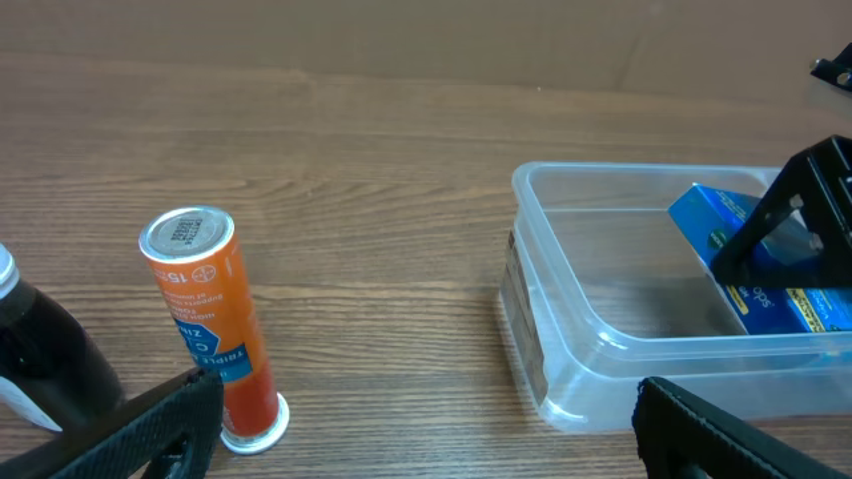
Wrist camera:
In an unaltered print of this photo, which half, right or left, should you tell a friend to check for the part of the blue box located at (791,310)?
1: right
2: left
Answer:
1: right
Which direction, right or left, would you tug the dark bottle located at (60,387) to get it farther from the middle of the image?
1: left
2: right
Answer:
1: left
